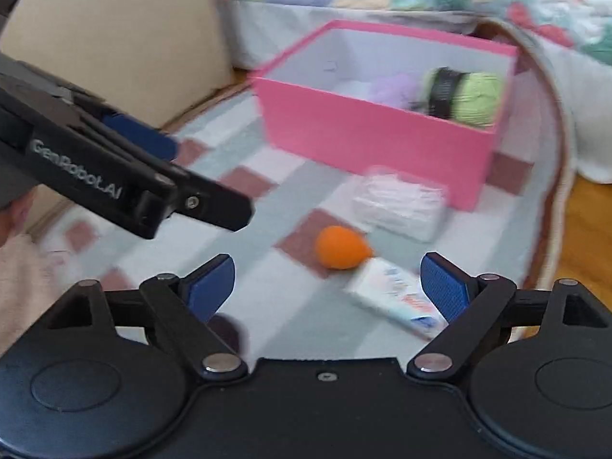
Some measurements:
### If this were one lens of a stereo pair, which would show the smaller disparity between left and right images: the orange ball or the purple plush?
The purple plush

### Suppose someone insists the orange ball is not farther from the camera than the purple plush. Are they right or wrong?
Right

